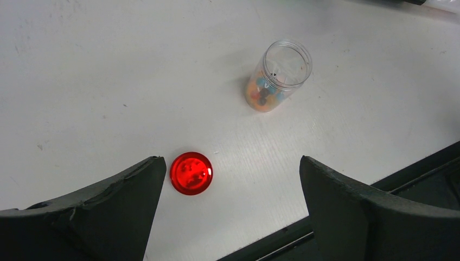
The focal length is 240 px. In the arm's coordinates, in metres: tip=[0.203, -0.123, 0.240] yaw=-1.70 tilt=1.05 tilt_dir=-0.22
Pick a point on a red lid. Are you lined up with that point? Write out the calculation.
Red lid: at (190, 171)
Spot straight below the gripper: (208, 167)
Offset right in the picture ≈ -0.028 m
Offset up in the picture ≈ -0.006 m
Picture right, in the arm's axes = (cos(yaw), sin(yaw)) = (cos(-1.70), sin(-1.70)) = (-0.129, -0.992)
Picture up, in the arm's axes = (-sin(yaw), cos(yaw)) = (0.992, -0.129)
Move = offset right × picture right + offset up × picture up = -0.028 × (-0.129, -0.992) + (-0.006) × (0.992, -0.129) = (-0.002, 0.029) m
New position = tip + move = (0.203, -0.123) + (-0.002, 0.029) = (0.201, -0.094) m
Length of the move = √((-0.002)² + 0.029²) = 0.029 m
Lined up (within 0.02 m)? 0.029 ≥ 0.02, so no
